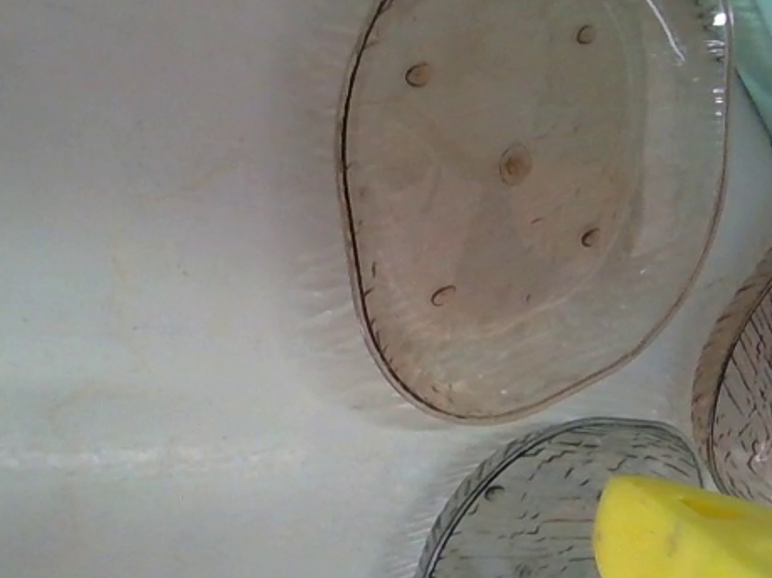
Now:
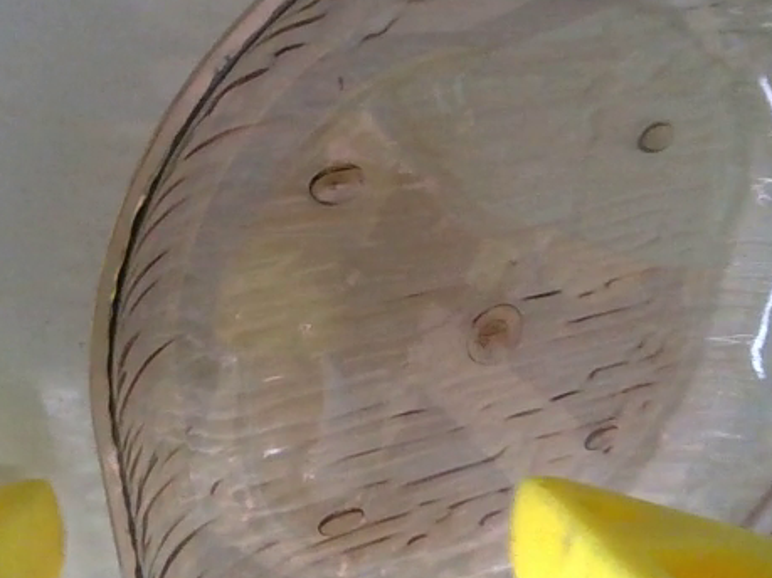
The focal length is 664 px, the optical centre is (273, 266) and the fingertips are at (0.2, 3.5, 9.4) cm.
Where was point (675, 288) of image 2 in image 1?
[616, 130]
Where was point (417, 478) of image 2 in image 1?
[485, 265]
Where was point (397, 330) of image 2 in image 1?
[460, 165]
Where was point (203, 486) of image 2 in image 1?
[368, 266]
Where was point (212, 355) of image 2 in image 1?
[367, 184]
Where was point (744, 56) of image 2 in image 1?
out of view
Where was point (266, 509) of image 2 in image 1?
[401, 286]
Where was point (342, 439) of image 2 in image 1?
[438, 239]
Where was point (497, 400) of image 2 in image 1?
[524, 210]
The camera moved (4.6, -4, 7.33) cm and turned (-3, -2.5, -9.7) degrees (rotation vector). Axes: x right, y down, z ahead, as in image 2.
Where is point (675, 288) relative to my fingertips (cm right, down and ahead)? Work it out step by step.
Match in image 1: (616, 130)
Lens distortion: small
Corrected for the turn = (616, 130) rotated by (3, 2.5, 9.7) degrees = (679, 154)
Shift in y = 154 - 288 = -134 px
Pixels from centre = 154 - 266 = -112 px
Depth = (focal length * move down - pixels from centre * move ahead) / shift = (664 * (-4) - (-112) * 7.33) / (-134) = (-2656 - (-820.96)) / (-134) = -1835.04 / (-134) = 13.7 cm
Right of the camera = (x - centre x) * depth / focal length = (675 - 273) * 13.7 / 664 = 8.3 cm
Down from the camera = (y - centre y) * depth / focal length = (288 - 266) * 13.7 / 664 = 0.5 cm
Offset = (right, down, depth) - fingertips = (8.3, 0.5, 13.7) - (0.2, 3.5, 9.4) = (8.1, -3.0, 4.3) cm
Would closing now pinch that exact spot? no
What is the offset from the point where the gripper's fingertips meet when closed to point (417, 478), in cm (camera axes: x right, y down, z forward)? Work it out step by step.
Match in image 1: (485, 265)
Lens distortion: small
Corrected for the turn = (485, 265) rotated by (3, 2.5, 9.7) degrees = (517, 269)
Shift in y = 269 - 478 = -209 px
Pixels from centre = 269 - 266 = 3 px
Depth = (focal length * move down - pixels from centre * move ahead) / shift = (664 * (-4) - 3 * 7.33) / (-209) = (-2656 - 21.99) / (-209) = -2677.99 / (-209) = 12.8 cm
Right of the camera = (x - centre x) * depth / focal length = (417 - 273) * 12.8 / 664 = 2.8 cm
Down from the camera = (y - centre y) * depth / focal length = (478 - 266) * 12.8 / 664 = 4.1 cm
Offset = (right, down, depth) - fingertips = (2.8, 4.1, 12.8) - (0.2, 3.5, 9.4) = (2.6, 0.6, 3.4) cm
Would closing now pinch that exact spot? no
